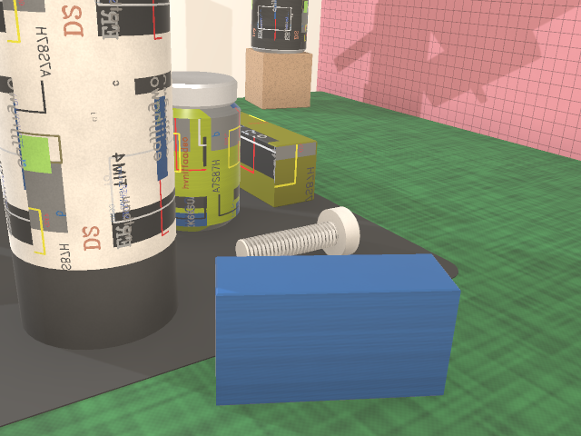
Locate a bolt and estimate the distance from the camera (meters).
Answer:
(323,234), 0.356 meters

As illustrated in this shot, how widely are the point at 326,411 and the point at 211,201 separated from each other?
0.19m

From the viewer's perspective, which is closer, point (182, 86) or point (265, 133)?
point (182, 86)

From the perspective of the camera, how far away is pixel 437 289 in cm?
23.1

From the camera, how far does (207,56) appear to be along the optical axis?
9.449 feet

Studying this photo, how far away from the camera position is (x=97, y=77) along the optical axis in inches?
8.98

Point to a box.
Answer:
(278, 79)

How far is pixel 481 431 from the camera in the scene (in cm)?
23.2

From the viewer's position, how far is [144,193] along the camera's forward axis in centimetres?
25.7

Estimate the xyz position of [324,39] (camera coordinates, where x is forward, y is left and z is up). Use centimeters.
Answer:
(90.8, -5.2, 27.1)

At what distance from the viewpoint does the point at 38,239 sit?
0.25 metres

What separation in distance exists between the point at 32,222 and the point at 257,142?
0.22 meters

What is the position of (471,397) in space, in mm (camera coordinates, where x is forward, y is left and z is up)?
(251, -76, -75)

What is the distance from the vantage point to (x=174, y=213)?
0.940 feet

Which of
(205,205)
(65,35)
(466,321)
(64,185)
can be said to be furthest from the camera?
(205,205)

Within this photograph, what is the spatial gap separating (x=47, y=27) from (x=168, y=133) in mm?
66

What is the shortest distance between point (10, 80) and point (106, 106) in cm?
3.7

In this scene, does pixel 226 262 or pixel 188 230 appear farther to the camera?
pixel 188 230

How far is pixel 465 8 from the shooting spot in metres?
0.69
